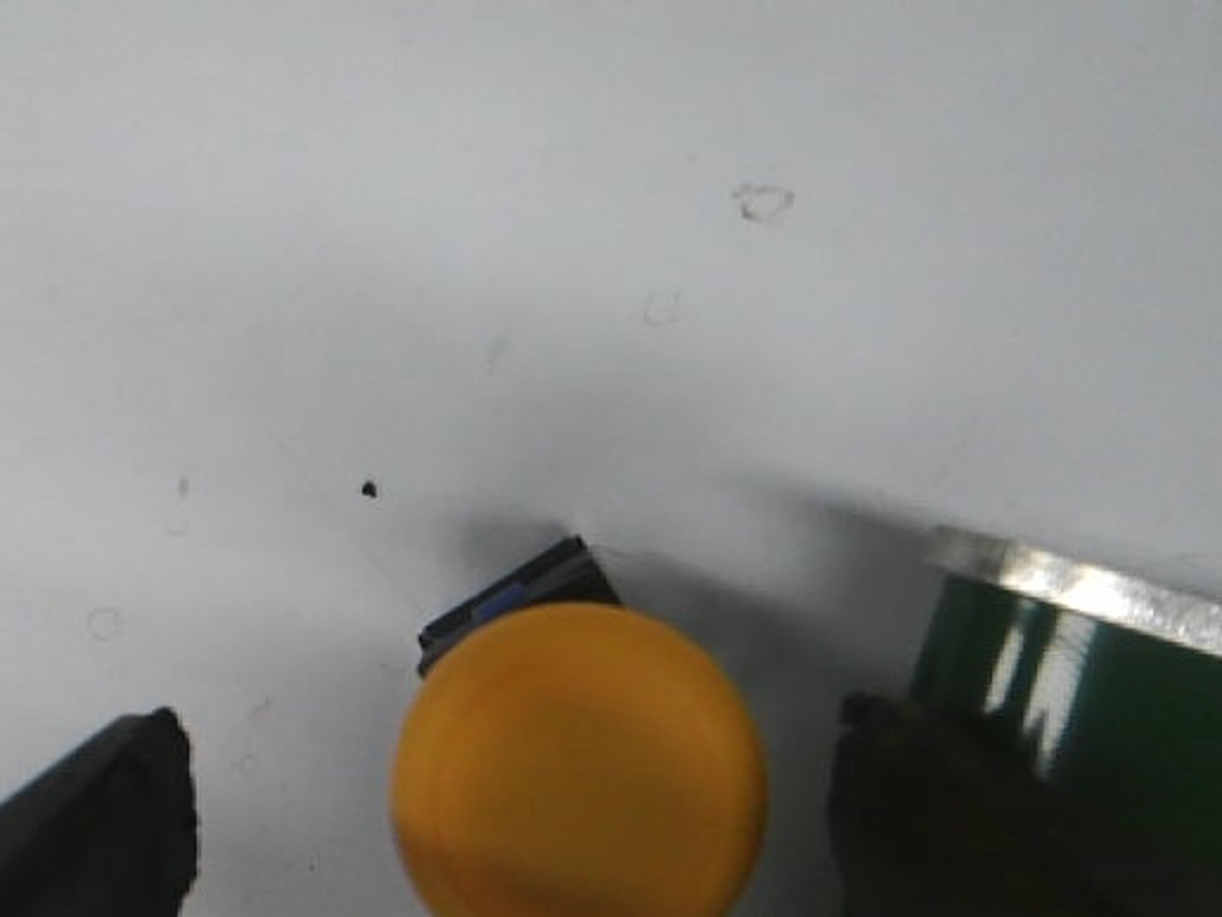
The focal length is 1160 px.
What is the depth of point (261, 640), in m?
0.19
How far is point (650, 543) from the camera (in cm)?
19.1
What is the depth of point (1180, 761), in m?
0.12
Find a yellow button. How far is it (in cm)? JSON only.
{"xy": [583, 794], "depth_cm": 11.6}
